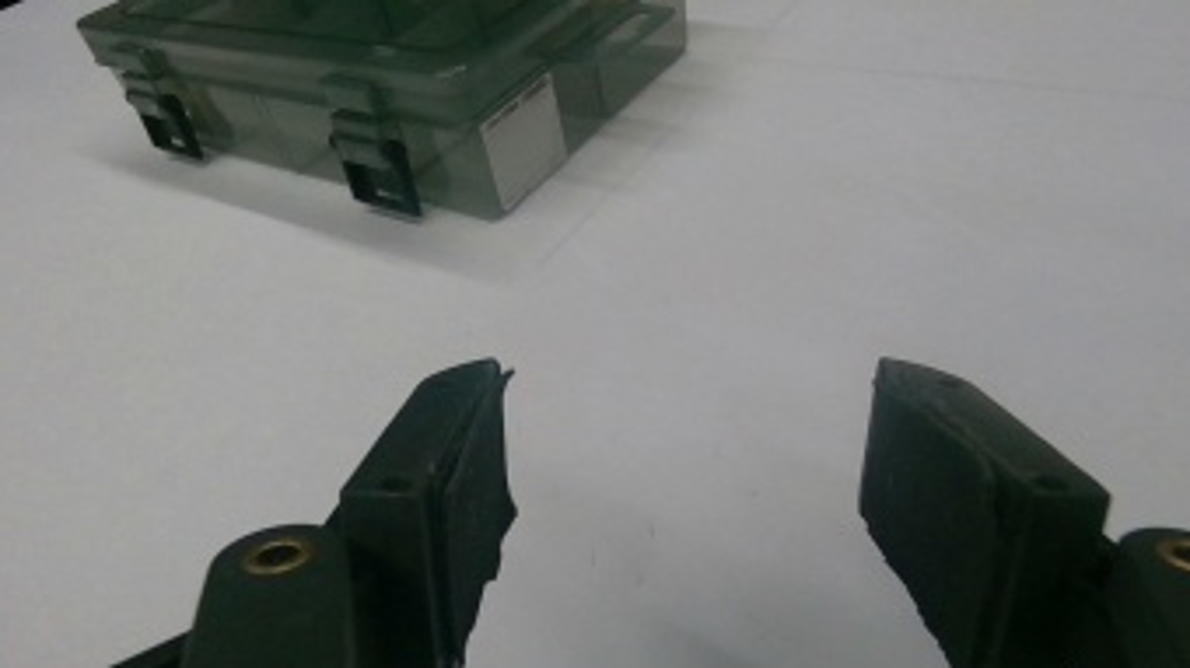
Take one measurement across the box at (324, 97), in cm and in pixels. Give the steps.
Physical size ~ 18.4 cm
Edge pixels: (127, 97), (628, 97)
Size in pixels = 628 - 127 = 501 px
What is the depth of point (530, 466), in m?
0.17
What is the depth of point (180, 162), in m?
0.30
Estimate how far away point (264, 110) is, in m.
0.26
